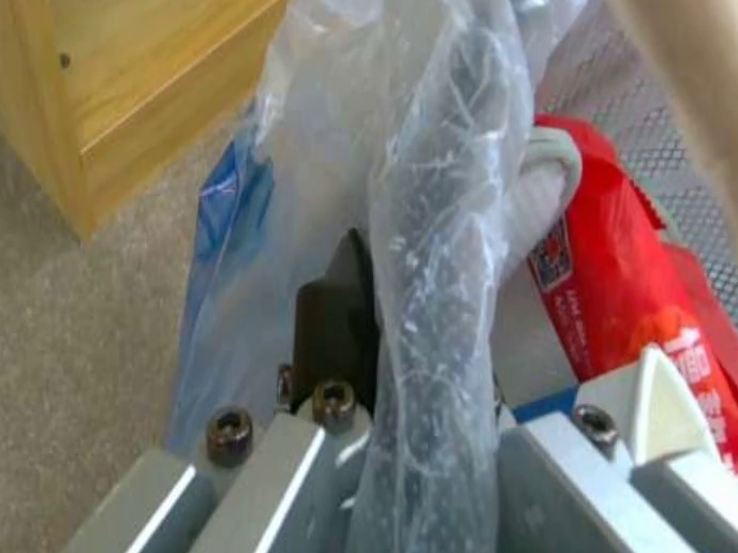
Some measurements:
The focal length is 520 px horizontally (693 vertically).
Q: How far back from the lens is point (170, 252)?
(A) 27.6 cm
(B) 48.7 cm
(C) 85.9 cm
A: B
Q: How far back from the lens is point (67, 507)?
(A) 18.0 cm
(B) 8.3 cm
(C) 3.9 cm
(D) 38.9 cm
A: D
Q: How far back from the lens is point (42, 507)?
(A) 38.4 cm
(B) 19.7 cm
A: A
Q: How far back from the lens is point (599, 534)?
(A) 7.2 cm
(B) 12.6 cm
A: A
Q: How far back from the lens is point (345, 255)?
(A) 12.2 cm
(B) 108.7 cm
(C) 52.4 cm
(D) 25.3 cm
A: A
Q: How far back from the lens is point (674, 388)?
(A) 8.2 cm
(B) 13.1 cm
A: B
